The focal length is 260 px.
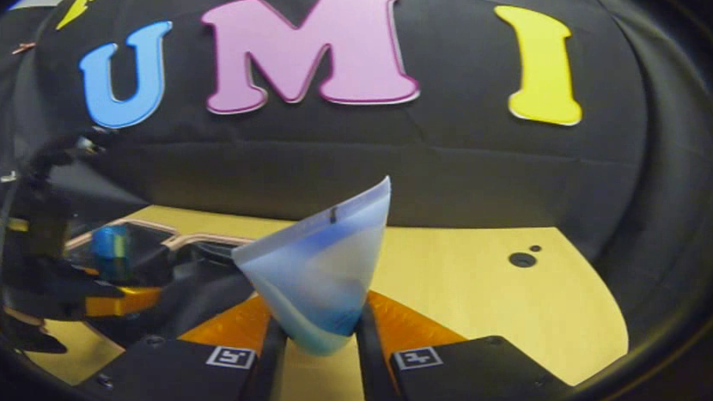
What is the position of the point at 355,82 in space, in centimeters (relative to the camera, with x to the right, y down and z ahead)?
(0.4, -20.2, 35.6)

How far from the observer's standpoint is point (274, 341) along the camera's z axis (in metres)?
0.080

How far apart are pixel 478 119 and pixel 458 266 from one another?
27.5 centimetres

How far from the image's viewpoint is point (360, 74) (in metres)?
0.347

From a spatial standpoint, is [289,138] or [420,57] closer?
[420,57]

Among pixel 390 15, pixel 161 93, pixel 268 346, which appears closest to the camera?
pixel 268 346

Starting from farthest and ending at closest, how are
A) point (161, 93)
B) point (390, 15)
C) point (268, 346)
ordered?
point (161, 93), point (390, 15), point (268, 346)

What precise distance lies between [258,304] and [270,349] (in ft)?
0.145

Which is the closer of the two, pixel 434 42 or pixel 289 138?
pixel 434 42

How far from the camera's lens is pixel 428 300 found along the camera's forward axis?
0.324 meters

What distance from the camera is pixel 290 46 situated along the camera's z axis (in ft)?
1.056

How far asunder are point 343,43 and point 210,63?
0.242 m

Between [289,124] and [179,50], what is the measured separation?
0.994 ft

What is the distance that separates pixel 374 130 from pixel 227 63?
0.943 ft

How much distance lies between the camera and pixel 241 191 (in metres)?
0.518

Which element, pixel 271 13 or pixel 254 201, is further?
pixel 254 201

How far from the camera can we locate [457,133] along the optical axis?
0.394m

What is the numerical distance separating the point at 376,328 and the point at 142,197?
82.6 cm

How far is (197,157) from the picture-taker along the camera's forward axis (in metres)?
0.473

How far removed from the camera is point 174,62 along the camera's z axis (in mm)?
335

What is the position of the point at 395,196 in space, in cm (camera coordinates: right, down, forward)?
(7.4, -0.9, 48.5)

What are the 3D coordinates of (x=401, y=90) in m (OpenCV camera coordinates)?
(0.074, -0.189, 0.359)

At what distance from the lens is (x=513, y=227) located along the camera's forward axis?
1.643 feet
